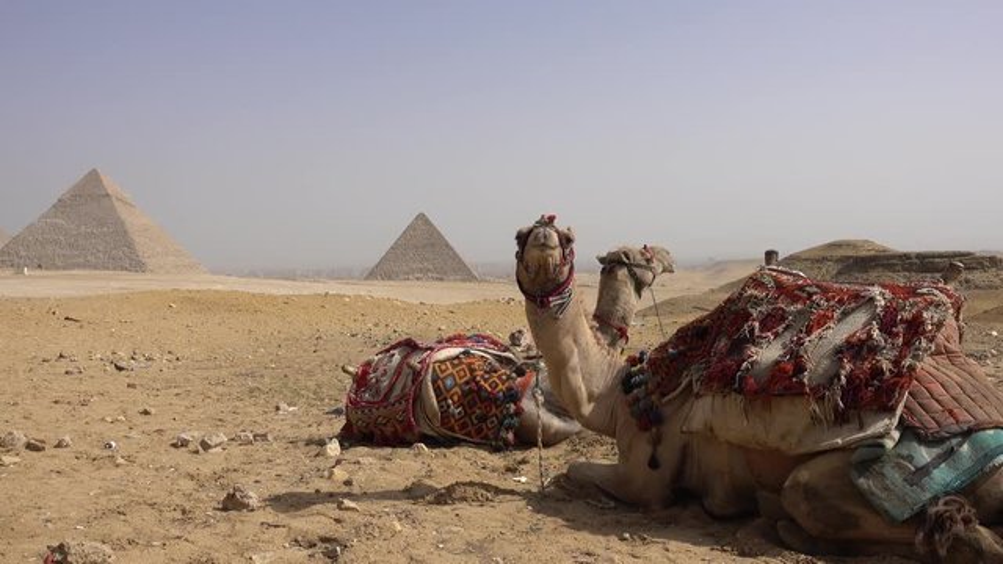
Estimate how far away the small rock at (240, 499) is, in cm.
466.8
